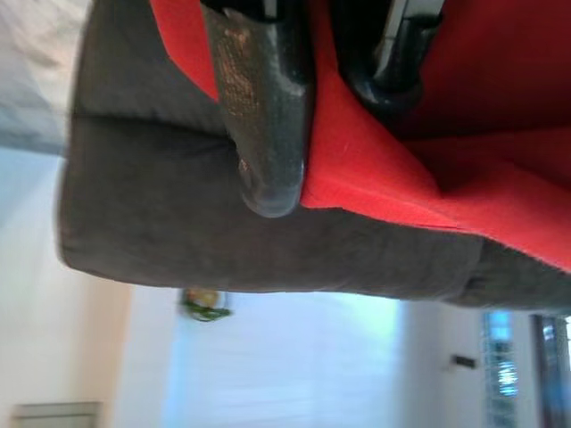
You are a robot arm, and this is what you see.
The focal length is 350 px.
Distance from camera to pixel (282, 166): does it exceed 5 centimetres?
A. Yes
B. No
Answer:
A
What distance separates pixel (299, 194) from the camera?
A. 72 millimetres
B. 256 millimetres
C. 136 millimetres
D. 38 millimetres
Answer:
A
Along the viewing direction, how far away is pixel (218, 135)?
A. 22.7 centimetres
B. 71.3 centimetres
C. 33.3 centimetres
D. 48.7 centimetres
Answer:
D
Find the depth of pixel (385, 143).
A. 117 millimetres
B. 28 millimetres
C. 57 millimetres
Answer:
C
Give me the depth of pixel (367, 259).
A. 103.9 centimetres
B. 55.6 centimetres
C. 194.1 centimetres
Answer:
B
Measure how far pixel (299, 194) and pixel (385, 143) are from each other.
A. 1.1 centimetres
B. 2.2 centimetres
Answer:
B
